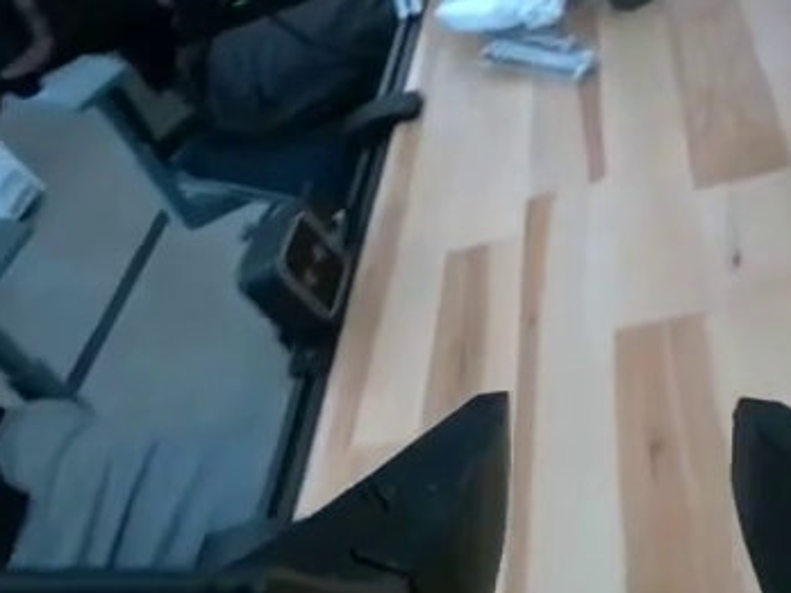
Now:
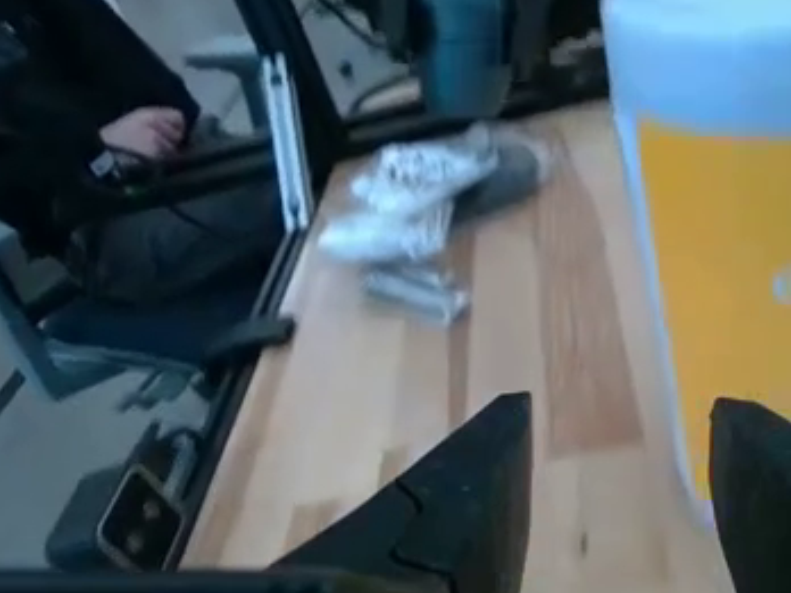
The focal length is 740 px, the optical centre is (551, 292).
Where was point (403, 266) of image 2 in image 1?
[524, 33]
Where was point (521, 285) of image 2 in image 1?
[650, 38]
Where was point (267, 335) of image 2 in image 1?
[398, 109]
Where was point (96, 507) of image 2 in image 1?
[274, 245]
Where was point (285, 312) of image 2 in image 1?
[411, 90]
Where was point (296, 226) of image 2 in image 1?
[410, 11]
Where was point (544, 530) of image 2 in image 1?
[695, 250]
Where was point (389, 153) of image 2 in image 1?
out of view
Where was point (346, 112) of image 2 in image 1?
out of view
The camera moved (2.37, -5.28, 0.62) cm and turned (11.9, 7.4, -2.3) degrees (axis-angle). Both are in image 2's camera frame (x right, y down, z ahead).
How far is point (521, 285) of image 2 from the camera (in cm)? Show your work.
In image 1: (650, 38)
Lens distortion: small
With the camera's turn undone = (650, 38) rotated by (-11.9, -7.4, 2.3) degrees = (558, 204)
Shift in y = 204 - 285 = -81 px
Pixels from centre = 204 - 292 = -88 px
Depth = (focal length * move down - pixels from centre * move ahead) / shift = (740 * (-5.28) - (-88) * 0.62) / (-81) = (-3907.2 - (-54.56)) / (-81) = -3852.64 / (-81) = 47.6 cm
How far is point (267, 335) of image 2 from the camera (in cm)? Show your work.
In image 1: (398, 109)
Lens distortion: small
With the camera's turn undone = (398, 109) rotated by (-11.9, -7.4, 2.3) degrees = (306, 255)
Shift in y = 255 - 335 = -80 px
Pixels from centre = 255 - 292 = -37 px
Depth = (focal length * move down - pixels from centre * move ahead) / shift = (740 * (-5.28) - (-37) * 0.62) / (-80) = (-3907.2 - (-22.94)) / (-80) = -3884.26 / (-80) = 48.6 cm
